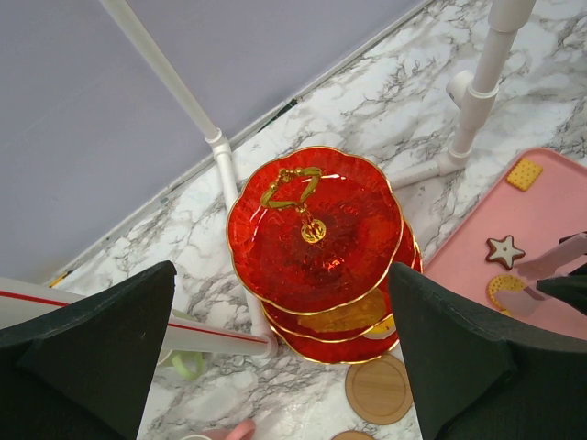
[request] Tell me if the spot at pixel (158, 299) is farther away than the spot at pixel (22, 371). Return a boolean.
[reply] True
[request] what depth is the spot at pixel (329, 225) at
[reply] Close to 34.2 cm.
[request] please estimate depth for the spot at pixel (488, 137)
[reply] 57.4 cm or so.
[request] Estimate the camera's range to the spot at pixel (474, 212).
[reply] I'd say 53.0 cm.
